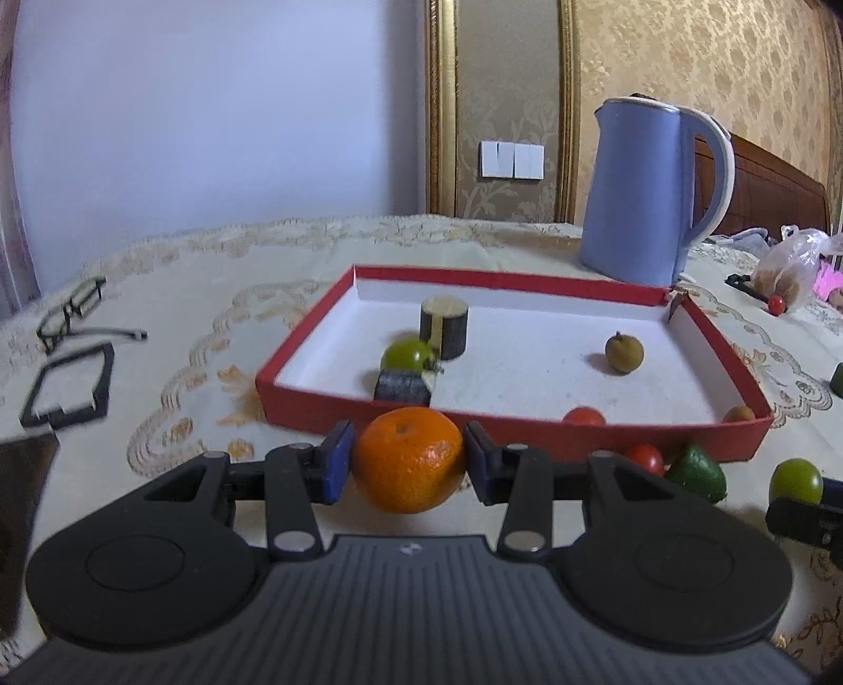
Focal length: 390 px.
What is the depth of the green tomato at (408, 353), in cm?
23.2
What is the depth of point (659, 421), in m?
0.21
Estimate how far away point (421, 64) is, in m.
0.75
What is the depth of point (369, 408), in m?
0.19
